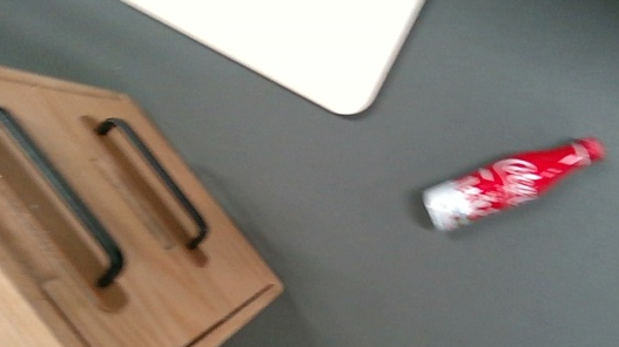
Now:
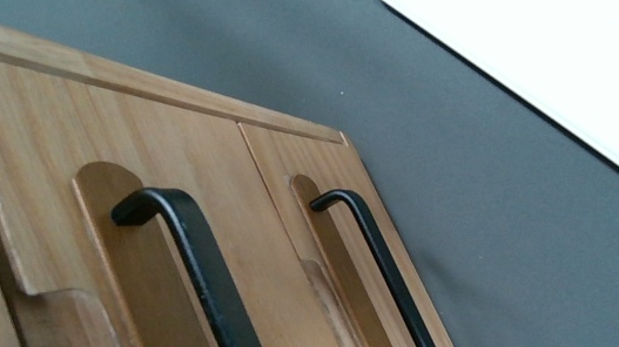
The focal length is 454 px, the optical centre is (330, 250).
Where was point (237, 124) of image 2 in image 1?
[34, 88]
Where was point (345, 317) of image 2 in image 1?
[129, 188]
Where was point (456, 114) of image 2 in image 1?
[191, 69]
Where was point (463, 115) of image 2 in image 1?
[195, 69]
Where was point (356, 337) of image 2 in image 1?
[138, 198]
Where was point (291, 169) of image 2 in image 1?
[80, 112]
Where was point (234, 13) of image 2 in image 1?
[21, 19]
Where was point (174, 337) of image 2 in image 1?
[13, 174]
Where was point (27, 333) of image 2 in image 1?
out of view
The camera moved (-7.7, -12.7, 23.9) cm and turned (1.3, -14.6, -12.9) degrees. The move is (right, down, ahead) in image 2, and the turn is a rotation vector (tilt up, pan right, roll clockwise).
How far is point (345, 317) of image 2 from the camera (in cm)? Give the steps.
In image 1: (129, 188)
Lens distortion: small
Corrected for the turn = (129, 188) rotated by (-1.3, 14.6, 12.9) degrees = (271, 175)
Parallax in y = 175 - 317 = -142 px
Pixels from centre = 175 - 250 = -75 px
Depth = (focal length * move down - pixels from centre * move ahead) / parallax = (454 * (-12.7) - (-75) * 23.9) / (-142) = (-5765.8 - (-1792.5)) / (-142) = -3973.3 / (-142) = 28.0 cm
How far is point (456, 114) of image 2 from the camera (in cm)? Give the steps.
In image 1: (191, 69)
Lens distortion: small
Corrected for the turn = (191, 69) rotated by (-1.3, 14.6, 12.9) degrees = (351, 74)
Parallax in x = 351 - 456 = -105 px
Pixels from centre = 351 - 330 = 21 px
Depth = (focal length * move right - pixels from centre * move ahead) / parallax = (454 * (-7.7) - 21 * 23.9) / (-105) = (-3495.8 - 501.9) / (-105) = -3997.7 / (-105) = 38.1 cm
